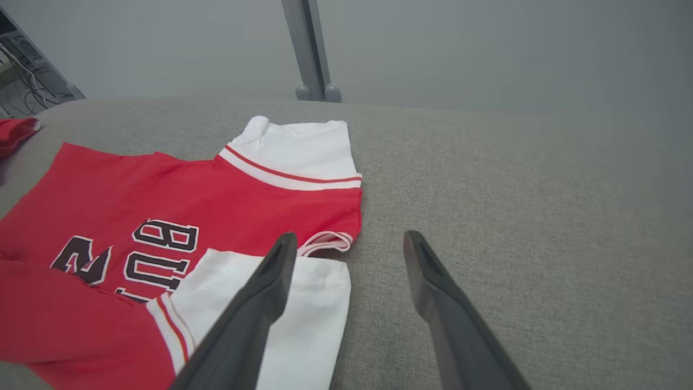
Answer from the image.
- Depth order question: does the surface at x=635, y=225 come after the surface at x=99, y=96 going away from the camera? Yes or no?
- no
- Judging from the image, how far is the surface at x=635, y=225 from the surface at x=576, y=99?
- 0.39m
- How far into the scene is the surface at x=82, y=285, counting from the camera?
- 0.20m
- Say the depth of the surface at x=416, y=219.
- 0.22m
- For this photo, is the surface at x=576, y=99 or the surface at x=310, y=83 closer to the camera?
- the surface at x=576, y=99
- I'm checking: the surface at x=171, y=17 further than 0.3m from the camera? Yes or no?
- yes
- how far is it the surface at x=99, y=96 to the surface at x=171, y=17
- 0.58m
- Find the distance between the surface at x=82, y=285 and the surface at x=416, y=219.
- 0.27m
